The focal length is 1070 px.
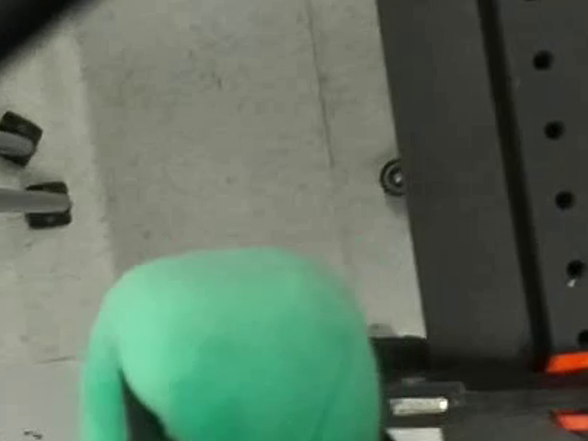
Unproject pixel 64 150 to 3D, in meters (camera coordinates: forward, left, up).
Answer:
(1.237, 0.266, 0.084)

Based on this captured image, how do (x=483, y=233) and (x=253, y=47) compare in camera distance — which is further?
(x=253, y=47)

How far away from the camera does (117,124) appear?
48.47 inches

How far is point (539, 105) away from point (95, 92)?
2.860 ft

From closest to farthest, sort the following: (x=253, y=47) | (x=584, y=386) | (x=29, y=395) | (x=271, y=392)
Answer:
(x=271, y=392), (x=584, y=386), (x=29, y=395), (x=253, y=47)

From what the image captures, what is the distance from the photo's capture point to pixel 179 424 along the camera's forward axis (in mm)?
139

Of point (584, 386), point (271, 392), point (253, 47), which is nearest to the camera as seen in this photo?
point (271, 392)

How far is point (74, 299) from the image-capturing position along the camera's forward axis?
1239mm

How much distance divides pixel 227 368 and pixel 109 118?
3.667 feet

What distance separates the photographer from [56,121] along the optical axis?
1.24 meters

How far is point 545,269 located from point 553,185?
31mm

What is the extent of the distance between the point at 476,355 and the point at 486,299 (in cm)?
2.2

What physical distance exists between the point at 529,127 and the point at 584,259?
2.07 inches

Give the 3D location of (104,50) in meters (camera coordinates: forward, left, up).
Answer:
(1.232, 0.217, 0.196)

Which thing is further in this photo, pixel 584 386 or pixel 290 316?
pixel 584 386

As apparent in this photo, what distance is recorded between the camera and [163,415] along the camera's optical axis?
141mm

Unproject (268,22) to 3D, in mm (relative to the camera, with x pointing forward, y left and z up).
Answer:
(1209, 32, 214)

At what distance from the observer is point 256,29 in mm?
1212

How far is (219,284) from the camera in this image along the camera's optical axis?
153 mm

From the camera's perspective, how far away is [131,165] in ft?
4.04

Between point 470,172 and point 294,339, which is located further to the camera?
point 470,172

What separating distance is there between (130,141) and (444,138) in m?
0.83

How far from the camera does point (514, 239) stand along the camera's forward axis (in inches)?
17.26
